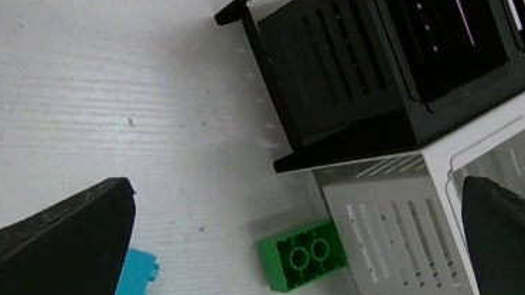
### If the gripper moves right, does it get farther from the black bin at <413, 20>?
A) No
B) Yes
A

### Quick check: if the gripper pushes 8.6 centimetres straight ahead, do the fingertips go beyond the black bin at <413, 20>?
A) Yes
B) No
B

